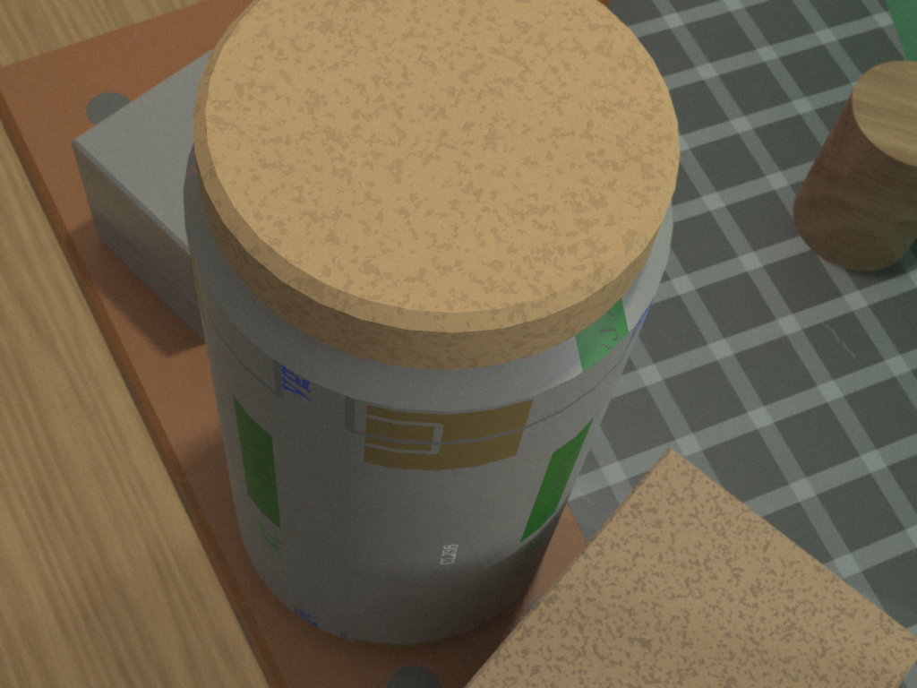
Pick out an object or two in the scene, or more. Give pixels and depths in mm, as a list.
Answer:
- jar [420,288]: 176 mm

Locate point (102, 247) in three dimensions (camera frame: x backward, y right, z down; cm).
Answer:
(-35.2, -9.7, -2.6)

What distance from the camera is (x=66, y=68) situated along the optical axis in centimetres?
38.0

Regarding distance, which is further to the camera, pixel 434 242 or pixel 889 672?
pixel 889 672

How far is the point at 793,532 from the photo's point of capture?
328 millimetres

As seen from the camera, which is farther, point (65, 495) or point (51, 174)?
point (65, 495)

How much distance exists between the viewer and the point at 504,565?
0.879ft

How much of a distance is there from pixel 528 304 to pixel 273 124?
4.6 centimetres

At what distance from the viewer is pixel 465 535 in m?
0.24

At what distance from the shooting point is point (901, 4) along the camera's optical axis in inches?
16.24

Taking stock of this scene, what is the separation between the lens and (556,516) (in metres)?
0.27

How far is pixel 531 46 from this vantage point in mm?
199

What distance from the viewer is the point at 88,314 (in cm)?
132.6

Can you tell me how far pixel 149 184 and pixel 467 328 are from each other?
158 mm

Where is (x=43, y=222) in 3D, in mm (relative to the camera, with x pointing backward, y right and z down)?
(-1375, -444, -130)

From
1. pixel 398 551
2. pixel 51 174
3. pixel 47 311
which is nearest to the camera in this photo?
pixel 398 551

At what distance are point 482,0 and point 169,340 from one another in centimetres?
16.8

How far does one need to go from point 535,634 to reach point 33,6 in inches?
56.75
